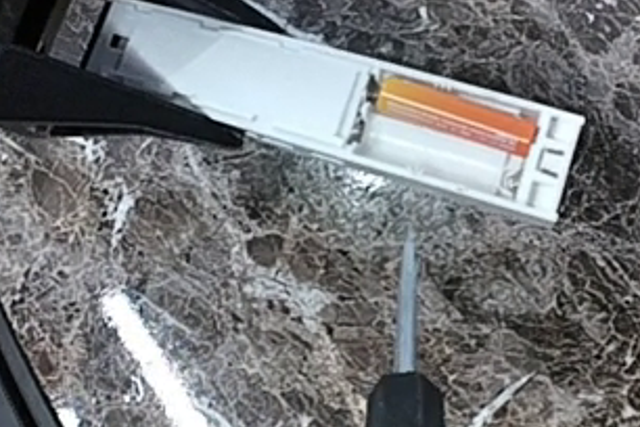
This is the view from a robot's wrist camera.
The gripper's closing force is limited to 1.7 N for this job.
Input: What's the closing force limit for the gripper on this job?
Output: The closing force limit is 1.7 N.
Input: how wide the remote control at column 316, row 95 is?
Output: approx. 0.029 m
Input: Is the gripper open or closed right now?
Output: Partly open, around the white device
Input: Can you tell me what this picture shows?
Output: A white plastic device with an open battery compartment holding one orange battery is seen at black gripper jaws, above a dark marbled surface with a pointed metal tool below it.
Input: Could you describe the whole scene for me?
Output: A long white plastic device, possibly a remote control, lies between black gripper jaws at the upper left, with its battery compartment exposed and an orange battery in one of its slots. Below it, a thin metal tool with a black handle points up toward it. The background is a shiny brown and grey marbled surface with pale veins and bright reflections.
